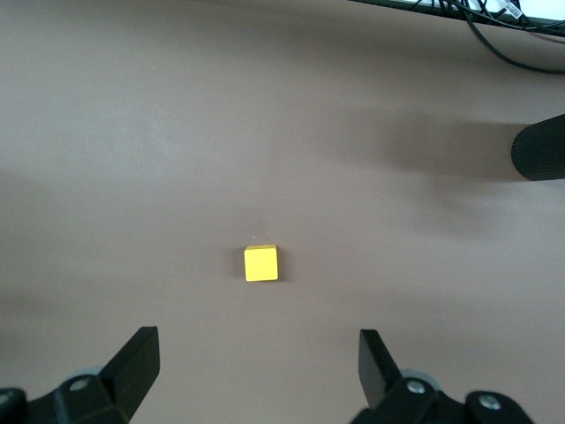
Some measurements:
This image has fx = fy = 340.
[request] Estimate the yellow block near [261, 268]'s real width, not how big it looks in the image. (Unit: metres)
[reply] 0.049 m
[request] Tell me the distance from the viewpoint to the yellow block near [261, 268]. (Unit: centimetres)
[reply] 52.6 cm
